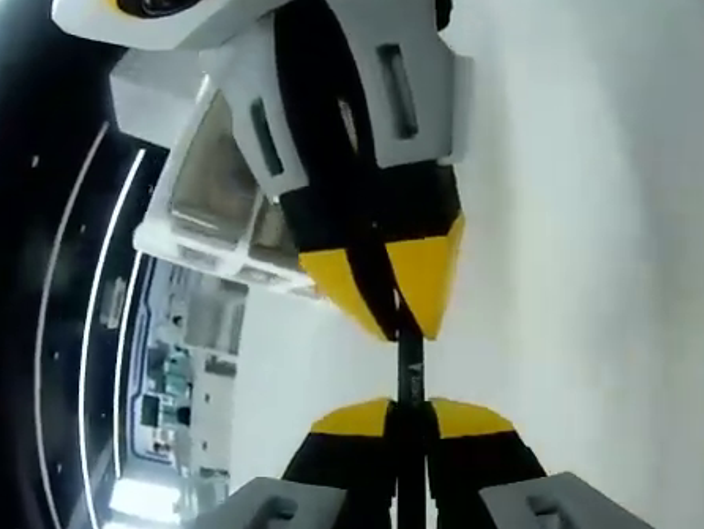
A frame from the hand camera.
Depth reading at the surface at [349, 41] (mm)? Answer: approx. 76 mm
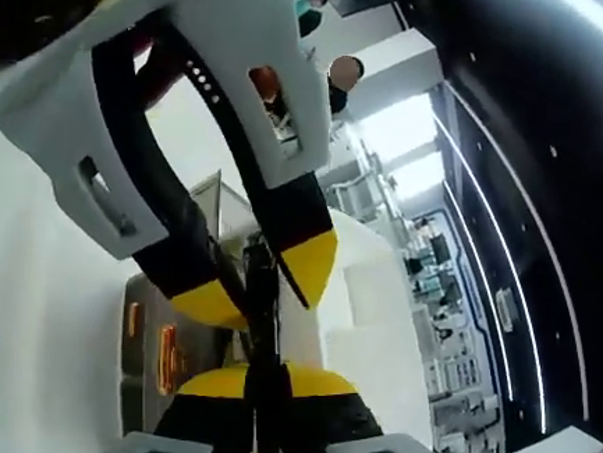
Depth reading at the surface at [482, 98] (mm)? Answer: approx. 2907 mm
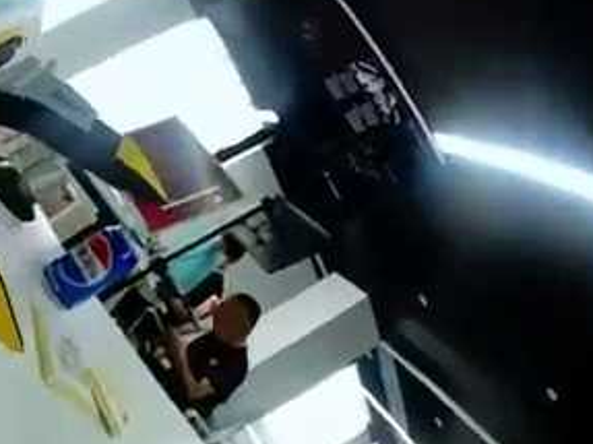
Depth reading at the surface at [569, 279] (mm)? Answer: approx. 2210 mm
